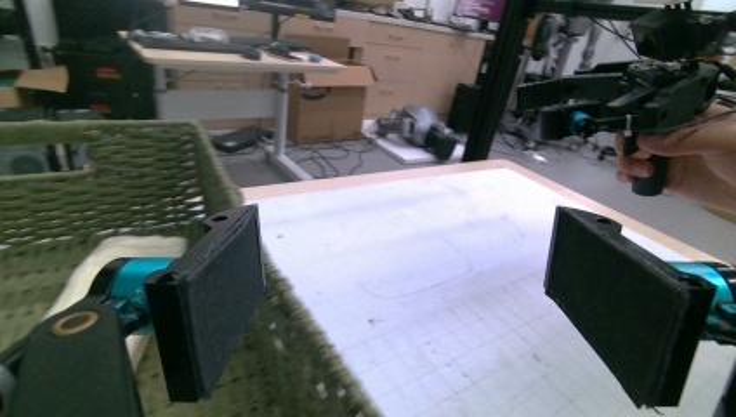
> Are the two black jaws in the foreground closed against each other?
No, they are apart.
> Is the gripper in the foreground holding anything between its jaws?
No, its jaws are open with nothing held between them.
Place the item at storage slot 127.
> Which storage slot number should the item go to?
The item should go to storage slot 127.
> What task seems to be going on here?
Possibly moving a cloth-like item into or out of a woven container.
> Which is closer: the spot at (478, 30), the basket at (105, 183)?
the basket at (105, 183)
